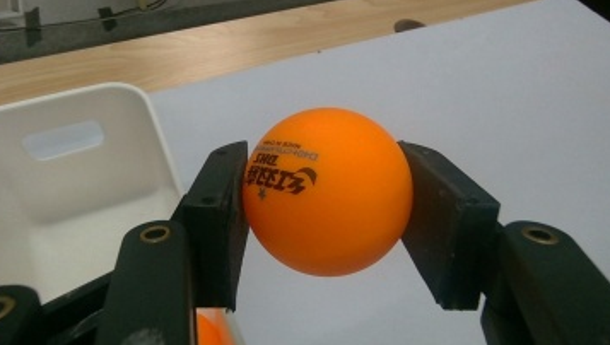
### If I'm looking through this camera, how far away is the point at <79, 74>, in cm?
Close to 34.9 centimeters.

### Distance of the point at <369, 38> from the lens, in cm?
Somewhere near 44.3 centimeters.

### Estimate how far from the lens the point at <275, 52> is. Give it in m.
Roughly 0.405 meters from the viewpoint.

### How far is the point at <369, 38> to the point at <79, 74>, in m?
Roughly 0.319 meters.

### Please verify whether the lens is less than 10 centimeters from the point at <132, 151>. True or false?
False.

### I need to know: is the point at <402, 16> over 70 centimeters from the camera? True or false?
False.

